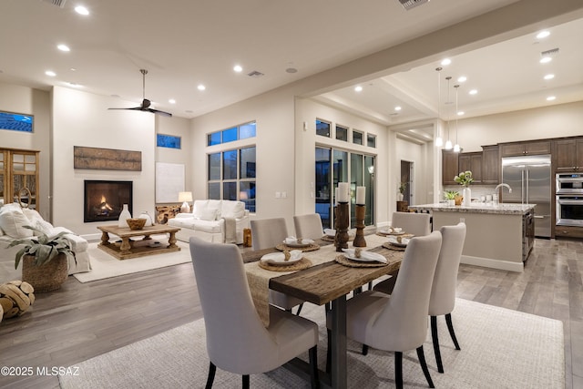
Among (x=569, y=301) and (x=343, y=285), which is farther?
(x=569, y=301)

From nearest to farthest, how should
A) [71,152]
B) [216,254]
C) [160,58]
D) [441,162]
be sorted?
1. [216,254]
2. [160,58]
3. [71,152]
4. [441,162]

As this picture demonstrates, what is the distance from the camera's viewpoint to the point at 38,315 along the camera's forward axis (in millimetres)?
2709

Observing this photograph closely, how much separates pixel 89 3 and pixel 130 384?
3.92m

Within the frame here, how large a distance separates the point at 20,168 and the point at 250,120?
4.74m

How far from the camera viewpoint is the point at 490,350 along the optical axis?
2.15 m

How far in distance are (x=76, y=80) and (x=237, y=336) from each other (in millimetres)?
6711

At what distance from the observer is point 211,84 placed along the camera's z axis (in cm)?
597

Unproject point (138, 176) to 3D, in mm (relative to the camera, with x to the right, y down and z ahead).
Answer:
(-3920, -465, 7457)

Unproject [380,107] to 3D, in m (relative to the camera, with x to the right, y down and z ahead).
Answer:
(2.20, -2.17, 7.24)

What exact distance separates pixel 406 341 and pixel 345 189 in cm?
104

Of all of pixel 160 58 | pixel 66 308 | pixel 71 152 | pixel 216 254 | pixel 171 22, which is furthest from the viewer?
pixel 71 152

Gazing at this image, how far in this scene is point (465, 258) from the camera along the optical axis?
4.63m

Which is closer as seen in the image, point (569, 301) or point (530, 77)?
point (569, 301)

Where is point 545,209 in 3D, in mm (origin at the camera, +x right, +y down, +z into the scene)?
(5786, 332, 6660)

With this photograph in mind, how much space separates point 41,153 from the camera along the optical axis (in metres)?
6.42

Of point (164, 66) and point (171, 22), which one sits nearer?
point (171, 22)

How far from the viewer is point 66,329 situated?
2465mm

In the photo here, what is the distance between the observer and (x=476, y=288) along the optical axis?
3498mm

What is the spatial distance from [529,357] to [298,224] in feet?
6.53

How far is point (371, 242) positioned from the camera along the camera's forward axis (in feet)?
8.13

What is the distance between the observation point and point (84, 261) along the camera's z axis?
4.07 m

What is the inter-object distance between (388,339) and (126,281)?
3.44 m
